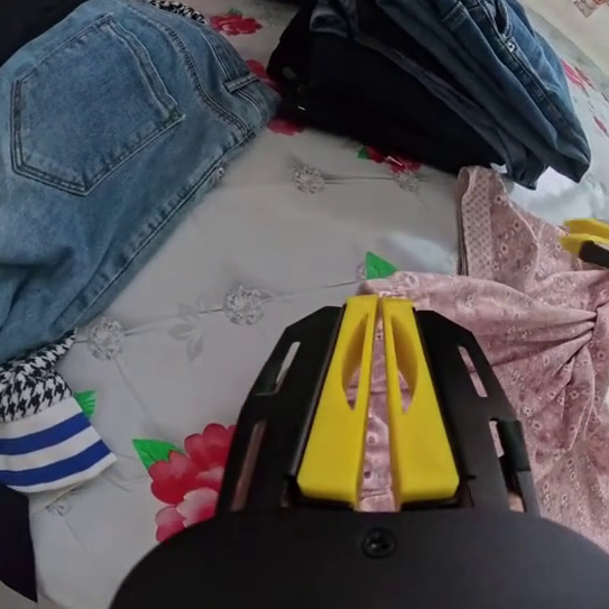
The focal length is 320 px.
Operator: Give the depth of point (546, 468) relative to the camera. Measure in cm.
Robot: 26.8
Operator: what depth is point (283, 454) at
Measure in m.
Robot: 0.069
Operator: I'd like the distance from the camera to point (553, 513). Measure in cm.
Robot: 25.5
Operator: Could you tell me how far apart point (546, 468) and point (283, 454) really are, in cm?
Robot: 38.4
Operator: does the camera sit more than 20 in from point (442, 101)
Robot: Nope
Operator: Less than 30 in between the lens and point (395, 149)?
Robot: Yep
